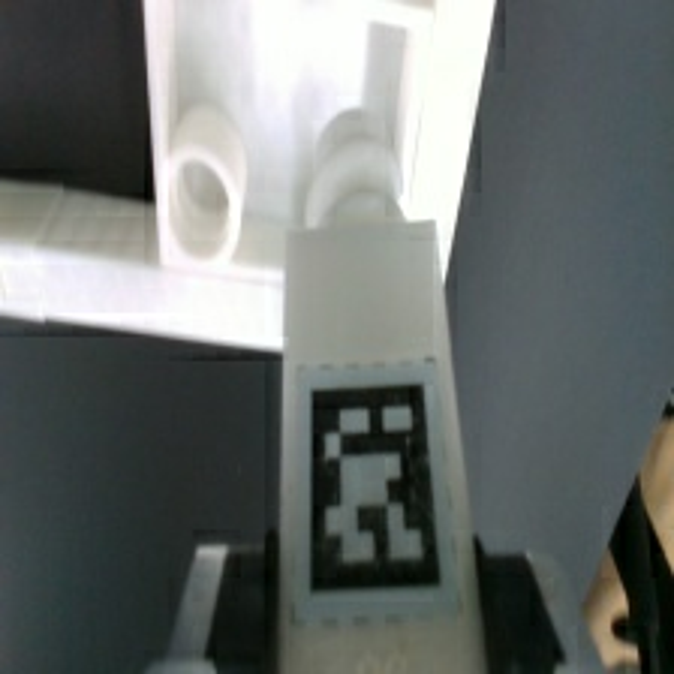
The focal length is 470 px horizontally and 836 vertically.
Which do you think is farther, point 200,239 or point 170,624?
point 170,624

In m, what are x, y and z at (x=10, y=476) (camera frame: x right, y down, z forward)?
(-0.190, 0.047, 0.273)

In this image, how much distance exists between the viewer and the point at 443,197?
19.5 centimetres

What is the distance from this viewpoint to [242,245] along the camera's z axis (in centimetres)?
21.0

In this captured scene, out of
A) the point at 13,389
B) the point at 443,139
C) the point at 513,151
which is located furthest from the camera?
the point at 13,389

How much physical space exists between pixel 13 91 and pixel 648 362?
324 mm

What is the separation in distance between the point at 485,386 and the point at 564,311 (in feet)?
0.15

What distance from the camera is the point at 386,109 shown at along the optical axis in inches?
8.31

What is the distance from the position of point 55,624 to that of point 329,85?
27.5 centimetres

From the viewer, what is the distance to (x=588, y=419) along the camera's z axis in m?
0.28

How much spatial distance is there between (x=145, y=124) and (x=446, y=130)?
12.9 centimetres

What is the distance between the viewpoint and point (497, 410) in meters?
0.27

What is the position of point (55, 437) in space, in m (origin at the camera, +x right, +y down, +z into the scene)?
(-0.158, 0.033, 0.264)

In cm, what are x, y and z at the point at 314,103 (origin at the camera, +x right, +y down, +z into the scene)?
(-1.2, -5.6, 20.9)

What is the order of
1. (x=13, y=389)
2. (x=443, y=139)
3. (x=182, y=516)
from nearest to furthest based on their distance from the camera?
(x=443, y=139)
(x=13, y=389)
(x=182, y=516)

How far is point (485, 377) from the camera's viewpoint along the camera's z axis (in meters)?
0.26

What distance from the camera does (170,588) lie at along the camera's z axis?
31.0 centimetres

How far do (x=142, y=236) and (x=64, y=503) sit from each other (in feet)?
0.43

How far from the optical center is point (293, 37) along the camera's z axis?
19.9cm

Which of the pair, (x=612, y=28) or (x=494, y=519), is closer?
(x=612, y=28)

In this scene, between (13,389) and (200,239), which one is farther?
(13,389)

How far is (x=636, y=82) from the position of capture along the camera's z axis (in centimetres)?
21.3

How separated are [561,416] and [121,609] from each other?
0.936 ft
